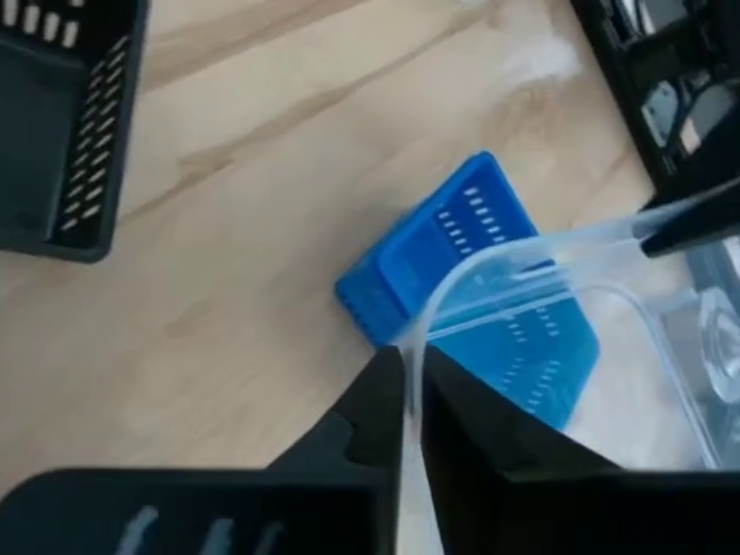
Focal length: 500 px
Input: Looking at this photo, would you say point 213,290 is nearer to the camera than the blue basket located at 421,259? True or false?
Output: True
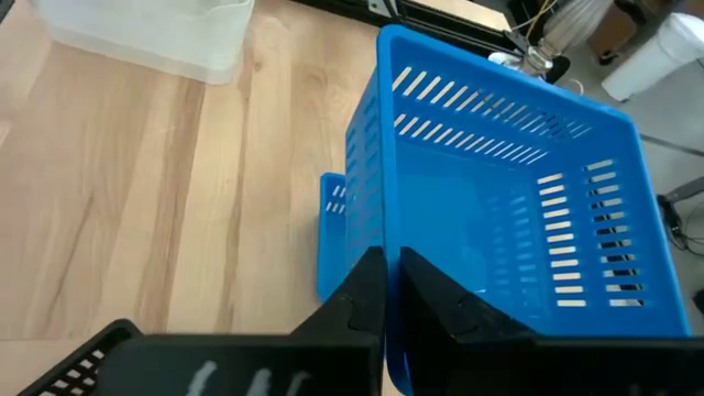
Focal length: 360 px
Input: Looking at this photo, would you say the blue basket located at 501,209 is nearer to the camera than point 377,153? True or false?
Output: False
